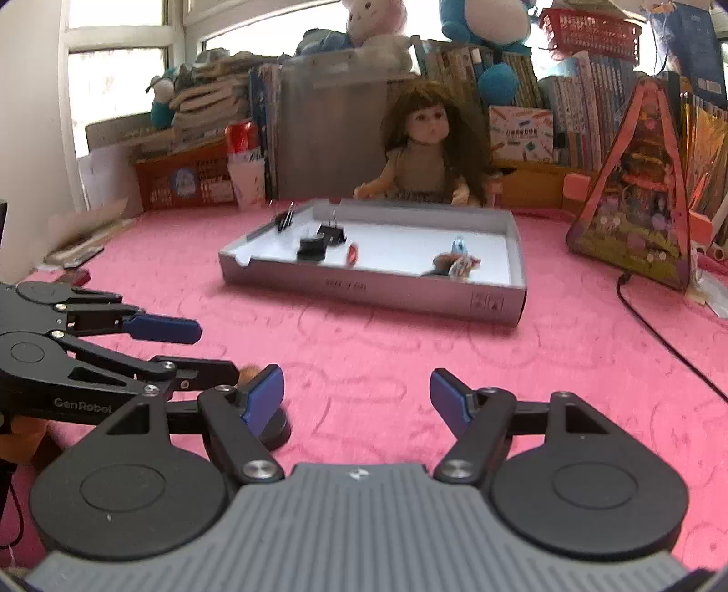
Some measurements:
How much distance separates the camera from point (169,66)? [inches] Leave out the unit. 30.4
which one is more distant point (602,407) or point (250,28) point (250,28)
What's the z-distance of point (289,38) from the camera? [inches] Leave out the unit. 27.9
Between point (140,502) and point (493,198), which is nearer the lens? point (140,502)
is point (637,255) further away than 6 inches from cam Yes
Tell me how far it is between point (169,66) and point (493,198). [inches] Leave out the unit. 40.6
